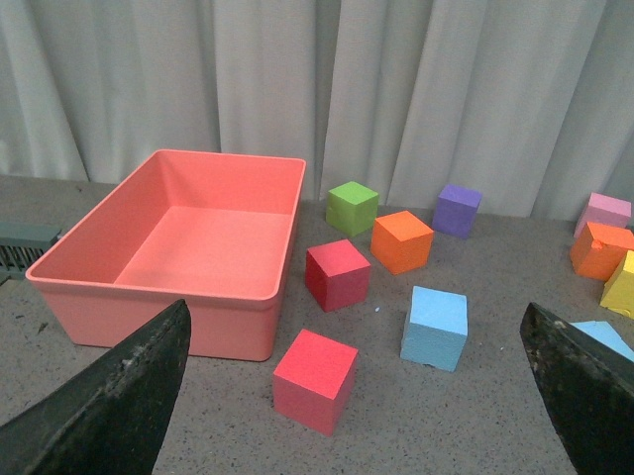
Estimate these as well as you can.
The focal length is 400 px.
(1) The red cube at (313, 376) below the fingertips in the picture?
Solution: yes
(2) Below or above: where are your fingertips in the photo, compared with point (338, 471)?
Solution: above
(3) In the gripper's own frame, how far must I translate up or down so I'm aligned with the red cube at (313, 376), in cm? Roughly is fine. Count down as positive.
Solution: 20
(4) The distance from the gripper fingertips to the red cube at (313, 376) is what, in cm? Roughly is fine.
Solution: 26
